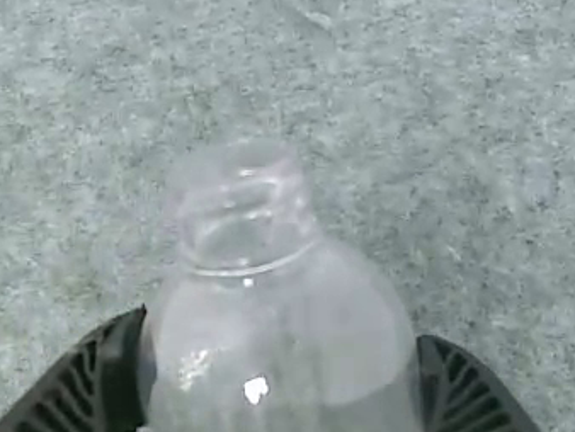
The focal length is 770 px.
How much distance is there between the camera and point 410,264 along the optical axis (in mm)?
228

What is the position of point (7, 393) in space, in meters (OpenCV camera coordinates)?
(-0.079, 0.050, 0.215)

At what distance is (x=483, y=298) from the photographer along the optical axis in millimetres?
222

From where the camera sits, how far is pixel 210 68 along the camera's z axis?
261 millimetres

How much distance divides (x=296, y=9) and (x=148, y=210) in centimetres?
9.1

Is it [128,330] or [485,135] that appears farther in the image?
[485,135]

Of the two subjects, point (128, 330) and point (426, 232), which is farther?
point (426, 232)

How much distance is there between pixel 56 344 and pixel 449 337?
0.113 m

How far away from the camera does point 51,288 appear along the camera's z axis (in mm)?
228

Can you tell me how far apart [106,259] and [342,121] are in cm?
8.7

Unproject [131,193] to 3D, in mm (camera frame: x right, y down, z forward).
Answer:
(-49, -7, 241)

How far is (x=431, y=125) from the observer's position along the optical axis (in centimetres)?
24.8

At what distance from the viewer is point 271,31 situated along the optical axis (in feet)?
0.875

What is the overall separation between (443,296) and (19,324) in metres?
0.124

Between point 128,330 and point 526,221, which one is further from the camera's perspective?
point 526,221

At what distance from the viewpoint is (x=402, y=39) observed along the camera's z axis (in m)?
0.263

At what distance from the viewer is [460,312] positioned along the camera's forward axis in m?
0.221

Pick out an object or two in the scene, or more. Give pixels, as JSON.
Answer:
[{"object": "uncapped bottle", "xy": [273, 305]}]
